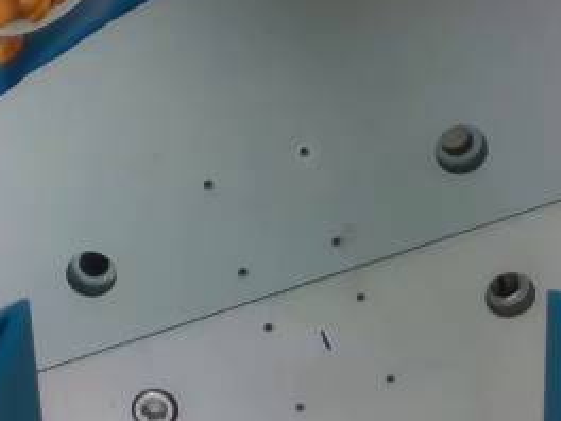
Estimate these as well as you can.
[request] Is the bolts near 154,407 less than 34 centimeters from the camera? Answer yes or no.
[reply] No
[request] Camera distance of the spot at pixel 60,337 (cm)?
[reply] Around 48.4 centimeters
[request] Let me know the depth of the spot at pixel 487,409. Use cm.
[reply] Around 50.2 centimeters
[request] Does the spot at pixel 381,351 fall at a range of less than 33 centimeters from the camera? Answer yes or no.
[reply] No
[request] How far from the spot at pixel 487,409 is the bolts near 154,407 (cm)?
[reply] Around 13.1 centimeters
